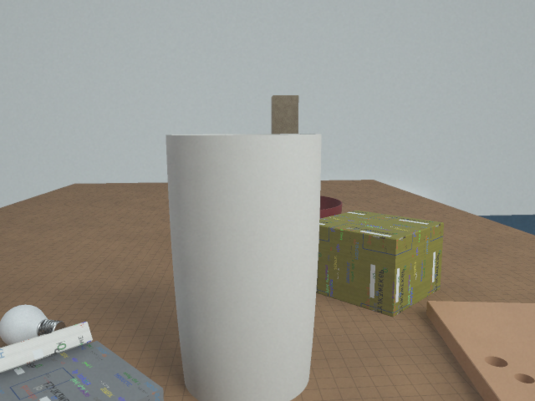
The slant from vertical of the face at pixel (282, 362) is 4 deg.
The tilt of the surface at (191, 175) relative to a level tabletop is 90 deg.
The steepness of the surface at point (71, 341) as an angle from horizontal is 59 deg.
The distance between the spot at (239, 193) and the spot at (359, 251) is 199 millimeters.
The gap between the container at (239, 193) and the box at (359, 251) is 101 millimeters.
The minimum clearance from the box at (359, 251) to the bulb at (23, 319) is 220 millimeters.
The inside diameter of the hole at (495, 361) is 13 millimeters.
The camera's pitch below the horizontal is 9 deg.
